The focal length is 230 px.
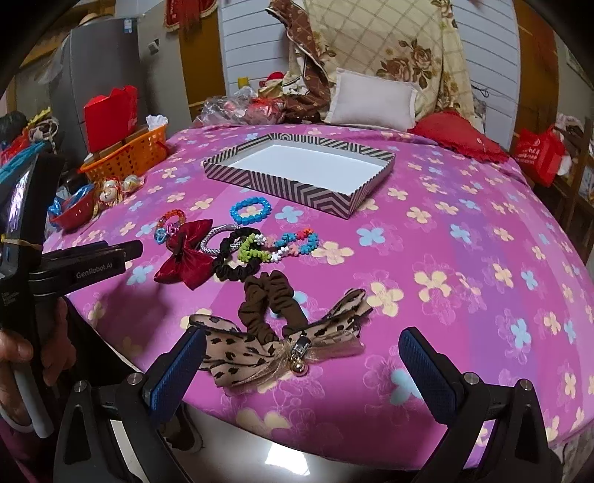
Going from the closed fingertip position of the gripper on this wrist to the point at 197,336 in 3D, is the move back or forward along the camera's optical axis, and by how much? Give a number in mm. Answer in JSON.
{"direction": "back", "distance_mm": 32}

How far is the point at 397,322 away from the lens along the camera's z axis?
18.9 cm

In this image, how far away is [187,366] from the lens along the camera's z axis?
0.272ft

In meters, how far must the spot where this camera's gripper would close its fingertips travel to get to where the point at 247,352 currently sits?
0.05

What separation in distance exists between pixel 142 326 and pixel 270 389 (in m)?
0.15

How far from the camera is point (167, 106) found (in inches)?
48.47

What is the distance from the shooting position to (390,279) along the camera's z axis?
224 mm

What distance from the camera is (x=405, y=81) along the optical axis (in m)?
0.79

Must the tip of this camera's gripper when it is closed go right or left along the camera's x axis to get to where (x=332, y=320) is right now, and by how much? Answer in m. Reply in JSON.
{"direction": "right", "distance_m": 0.024}

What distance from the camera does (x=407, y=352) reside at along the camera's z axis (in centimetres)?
9.7

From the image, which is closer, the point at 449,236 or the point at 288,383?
the point at 288,383

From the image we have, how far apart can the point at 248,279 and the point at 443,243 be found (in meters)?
0.25

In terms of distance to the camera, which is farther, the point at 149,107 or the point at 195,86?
the point at 149,107

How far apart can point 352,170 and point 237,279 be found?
1.040ft

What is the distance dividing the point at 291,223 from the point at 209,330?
19.6cm

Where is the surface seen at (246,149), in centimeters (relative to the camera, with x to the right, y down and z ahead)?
(-12.8, -27.7, 49.7)

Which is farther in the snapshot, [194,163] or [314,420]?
[194,163]

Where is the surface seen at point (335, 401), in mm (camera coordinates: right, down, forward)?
(27, 102, 146)

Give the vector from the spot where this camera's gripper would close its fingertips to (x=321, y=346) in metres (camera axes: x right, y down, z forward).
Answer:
(0.015, 0.025, 0.033)

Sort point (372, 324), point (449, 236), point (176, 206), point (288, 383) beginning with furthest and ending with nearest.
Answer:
point (176, 206) > point (449, 236) > point (372, 324) > point (288, 383)

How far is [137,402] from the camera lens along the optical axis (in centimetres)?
5.0

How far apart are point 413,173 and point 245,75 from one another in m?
1.25

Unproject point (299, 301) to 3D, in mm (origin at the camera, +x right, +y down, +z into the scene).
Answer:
(1, 35, 213)

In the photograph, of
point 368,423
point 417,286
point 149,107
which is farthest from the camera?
point 149,107

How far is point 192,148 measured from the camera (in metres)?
0.65

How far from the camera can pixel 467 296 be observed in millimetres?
198

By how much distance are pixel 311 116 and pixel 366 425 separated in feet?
3.65
